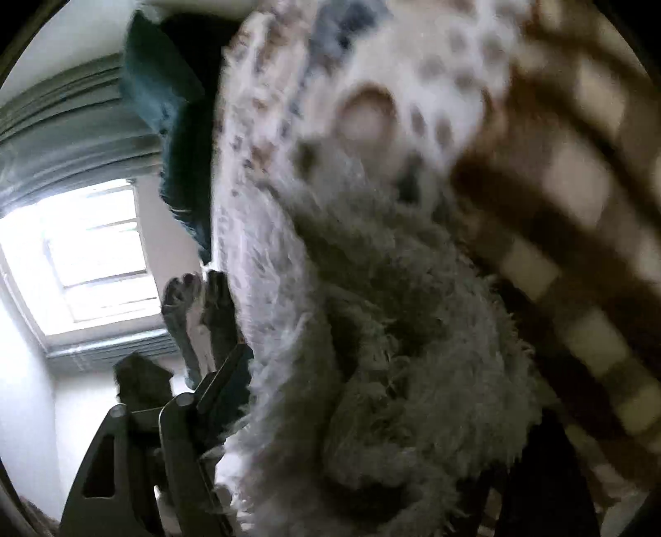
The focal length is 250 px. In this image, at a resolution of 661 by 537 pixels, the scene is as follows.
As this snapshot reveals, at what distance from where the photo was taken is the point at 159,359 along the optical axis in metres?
2.256

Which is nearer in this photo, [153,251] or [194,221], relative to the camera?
[194,221]

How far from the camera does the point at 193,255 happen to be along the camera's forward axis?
2.022m

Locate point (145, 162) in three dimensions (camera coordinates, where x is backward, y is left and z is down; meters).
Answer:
(-1.333, 1.383, -0.901)

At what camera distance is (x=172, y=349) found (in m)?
2.413

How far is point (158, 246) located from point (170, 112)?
59.27 inches

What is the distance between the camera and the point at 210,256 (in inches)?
42.55

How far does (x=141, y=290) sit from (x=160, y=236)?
2.600ft

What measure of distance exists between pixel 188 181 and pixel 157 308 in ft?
7.320

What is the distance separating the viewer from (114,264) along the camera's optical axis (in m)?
1.791

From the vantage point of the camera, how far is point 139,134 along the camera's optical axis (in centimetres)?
117.9

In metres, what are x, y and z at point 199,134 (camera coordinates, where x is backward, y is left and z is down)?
(-0.696, 0.471, -0.533)

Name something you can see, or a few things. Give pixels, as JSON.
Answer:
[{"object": "pants", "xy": [393, 372]}, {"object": "window", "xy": [91, 256]}]

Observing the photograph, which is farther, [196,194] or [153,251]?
[153,251]

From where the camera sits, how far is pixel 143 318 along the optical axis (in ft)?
7.532

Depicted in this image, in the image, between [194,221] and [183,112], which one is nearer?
[183,112]

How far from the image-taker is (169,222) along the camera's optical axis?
5.745ft

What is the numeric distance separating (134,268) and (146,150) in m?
1.222
